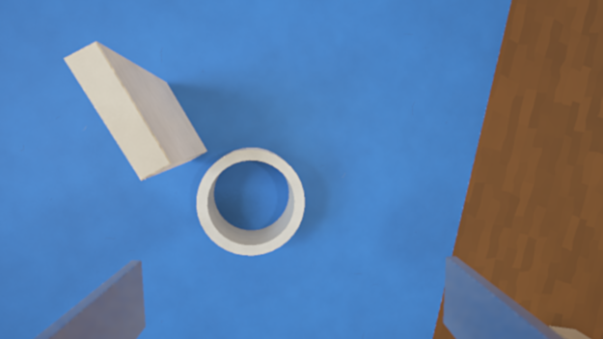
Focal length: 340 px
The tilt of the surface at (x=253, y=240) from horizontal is 90°.
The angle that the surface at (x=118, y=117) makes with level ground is 0°.
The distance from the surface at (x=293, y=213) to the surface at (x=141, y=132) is 15.5 centimeters.
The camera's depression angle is 80°.
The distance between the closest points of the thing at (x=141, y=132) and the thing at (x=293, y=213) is 1.4 centimeters.
